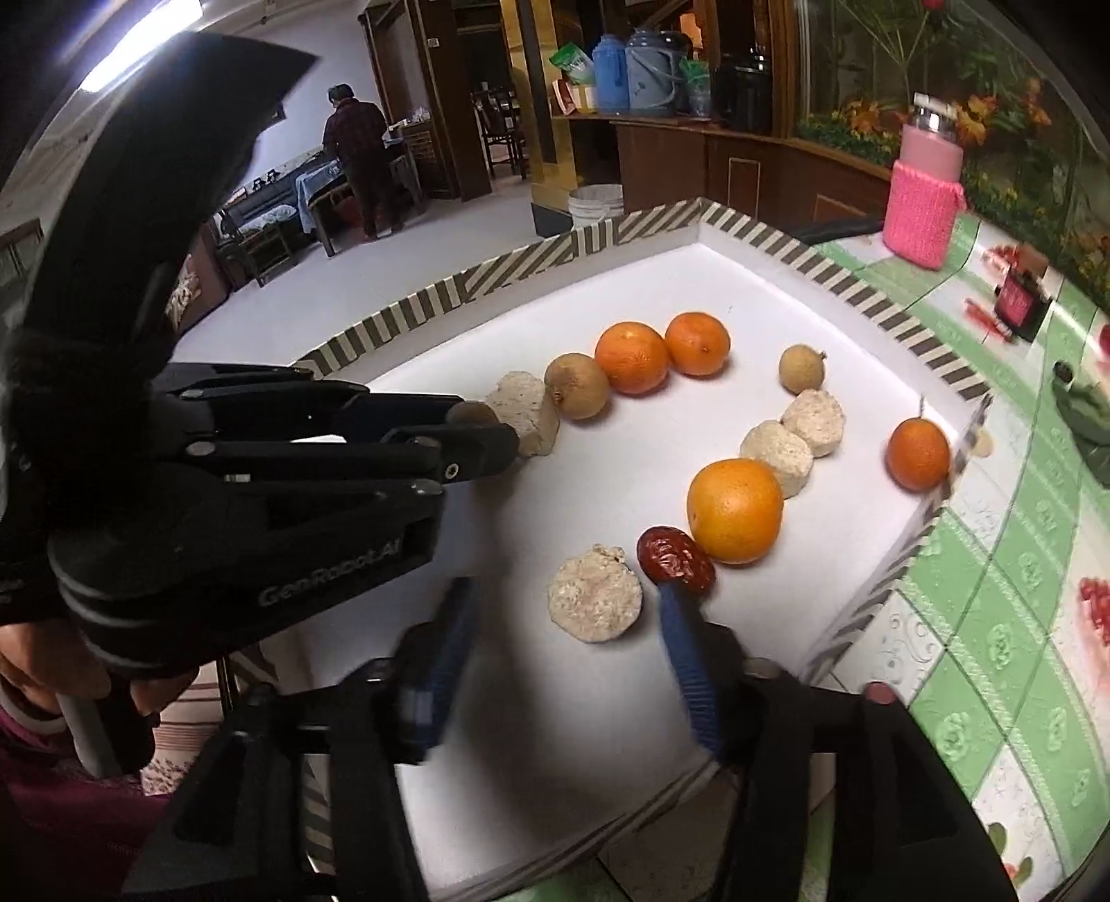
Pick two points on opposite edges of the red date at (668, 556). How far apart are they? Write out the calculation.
Physical size ≈ 2.6 cm
Edge pixels: (636, 547), (714, 570)
Size in the image = √((714 - 636)² + (570 - 547)²) = 81 px
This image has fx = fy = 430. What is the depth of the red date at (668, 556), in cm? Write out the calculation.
Distance from the camera = focal length × physical size / size in the image = 430 × 2.6 / 81 = 13.8 cm
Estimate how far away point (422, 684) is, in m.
0.068
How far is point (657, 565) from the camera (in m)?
0.130
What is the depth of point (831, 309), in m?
0.203
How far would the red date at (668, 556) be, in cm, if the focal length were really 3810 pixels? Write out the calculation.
Distance from the camera = focal length × physical size / size in the image = 3810 × 2.6 / 81 = 122.3 cm
